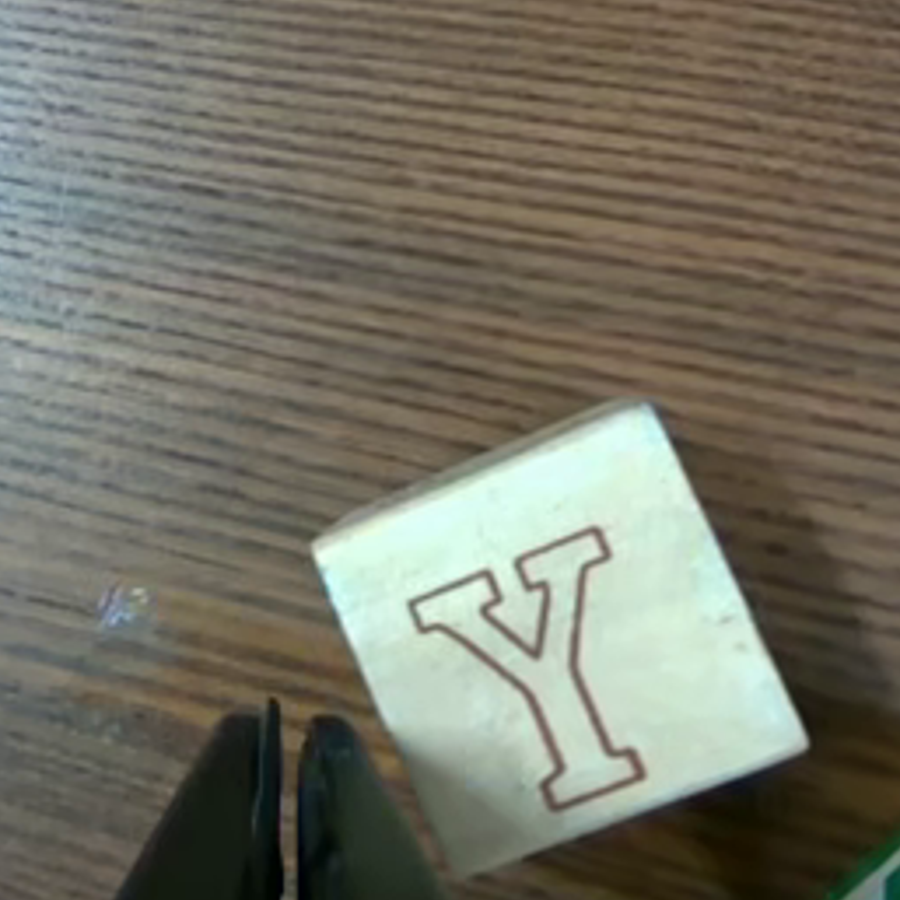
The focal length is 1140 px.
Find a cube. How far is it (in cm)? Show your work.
Location: (544, 614)
Edges: (476, 459), (633, 814)
Span in the image = sqrt((633 - 476)^2 + (814 - 459)^2) = 388 px
True span: about 3.0 cm
Depth = focal length * true span / span in the image = 1140 * 3.0 / 388 = 8.8 cm
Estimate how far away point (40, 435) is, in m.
0.131
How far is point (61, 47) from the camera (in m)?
0.133
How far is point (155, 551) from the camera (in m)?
0.128
